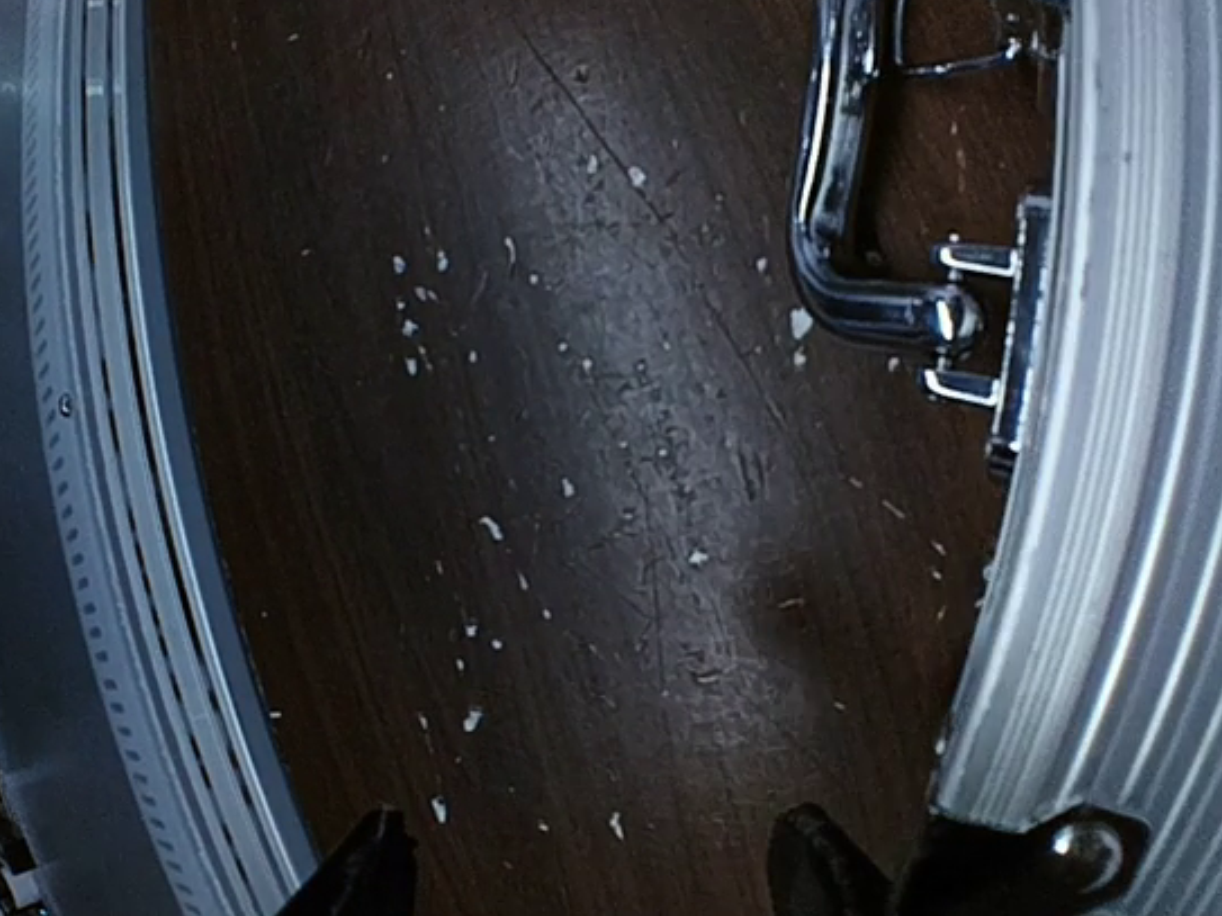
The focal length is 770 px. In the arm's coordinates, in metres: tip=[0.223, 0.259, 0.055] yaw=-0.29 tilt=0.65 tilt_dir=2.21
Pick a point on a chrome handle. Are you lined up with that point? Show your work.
Chrome handle: pixel (926, 318)
Going straight down, the gripper lands at: (725, 725)
Gap right in the picture ~ 0.037 m
Gap up in the picture ~ 0.068 m
Picture right, in the arm's axes = (cos(yaw), sin(yaw)) = (cos(-0.29), sin(-0.29)) = (0.958, -0.286)
Picture up, in the arm's axes = (-sin(yaw), cos(yaw)) = (0.286, 0.958)
Move = gap right * picture right + gap up * picture up = 0.037 * (0.958, -0.286) + 0.068 * (0.286, 0.958) = (0.055, 0.055) m
Target = tip + move = (0.223, 0.259) + (0.055, 0.055) = (0.278, 0.314) m
Length of the move = sqrt(0.055**2 + 0.055**2) = 0.078 m
Lined up (within 0.02 m)? 0.078 >= 0.02, so no
